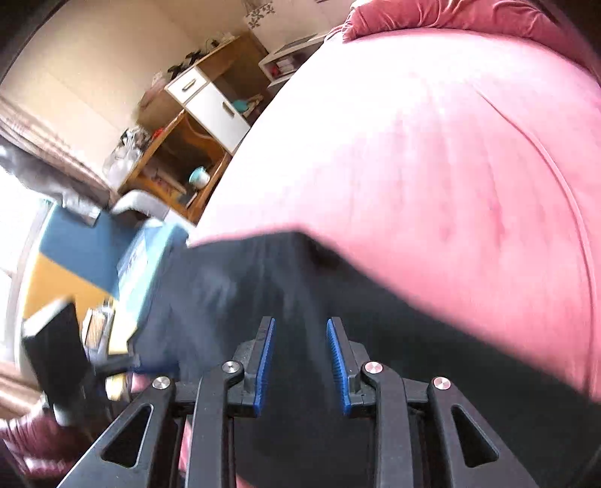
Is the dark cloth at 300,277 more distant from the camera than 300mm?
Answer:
No.
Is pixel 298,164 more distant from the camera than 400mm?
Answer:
No.
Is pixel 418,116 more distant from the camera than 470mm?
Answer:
No.
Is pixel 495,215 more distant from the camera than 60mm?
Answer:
Yes.
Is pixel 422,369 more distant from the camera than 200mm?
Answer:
No.
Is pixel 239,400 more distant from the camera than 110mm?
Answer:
No.
